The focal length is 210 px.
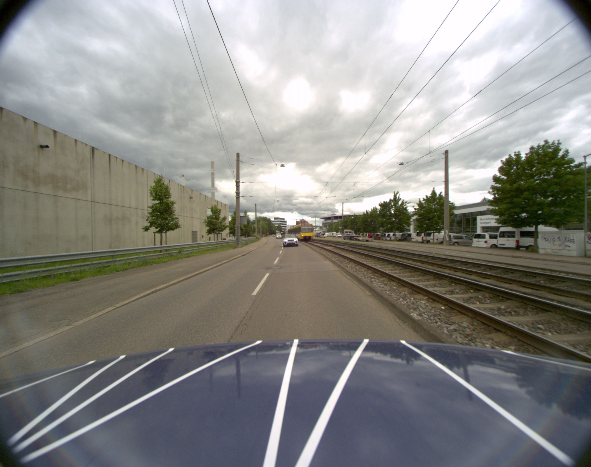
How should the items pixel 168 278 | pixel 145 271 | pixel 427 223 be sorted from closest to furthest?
pixel 168 278 → pixel 145 271 → pixel 427 223

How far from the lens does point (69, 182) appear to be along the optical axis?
12.3m

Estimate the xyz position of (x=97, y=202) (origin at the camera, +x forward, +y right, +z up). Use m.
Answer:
(14.01, -13.46, 2.28)

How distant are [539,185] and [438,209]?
11.8m

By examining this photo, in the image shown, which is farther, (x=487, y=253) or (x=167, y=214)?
(x=487, y=253)

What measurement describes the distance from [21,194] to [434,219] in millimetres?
36460

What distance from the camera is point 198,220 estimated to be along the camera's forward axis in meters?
28.6

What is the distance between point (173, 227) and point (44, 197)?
6.25 meters

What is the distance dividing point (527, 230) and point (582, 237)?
25.3 feet

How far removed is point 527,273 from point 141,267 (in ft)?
51.7

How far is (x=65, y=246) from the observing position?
1206 cm

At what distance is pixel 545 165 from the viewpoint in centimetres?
1602

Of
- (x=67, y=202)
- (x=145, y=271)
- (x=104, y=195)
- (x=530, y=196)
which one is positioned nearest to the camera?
(x=145, y=271)

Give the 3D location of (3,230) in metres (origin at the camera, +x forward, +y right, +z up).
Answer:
(9.47, -13.39, 0.24)

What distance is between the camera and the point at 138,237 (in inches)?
696

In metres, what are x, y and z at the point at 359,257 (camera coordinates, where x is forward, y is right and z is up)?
(13.23, 4.03, -1.37)

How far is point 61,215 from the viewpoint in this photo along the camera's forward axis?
11.9 metres

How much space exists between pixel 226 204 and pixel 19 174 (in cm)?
3043

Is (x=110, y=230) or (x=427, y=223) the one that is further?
(x=427, y=223)

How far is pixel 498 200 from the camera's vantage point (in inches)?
739

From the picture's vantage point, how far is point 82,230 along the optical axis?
512 inches

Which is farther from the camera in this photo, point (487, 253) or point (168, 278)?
point (487, 253)

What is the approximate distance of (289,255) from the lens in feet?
54.1
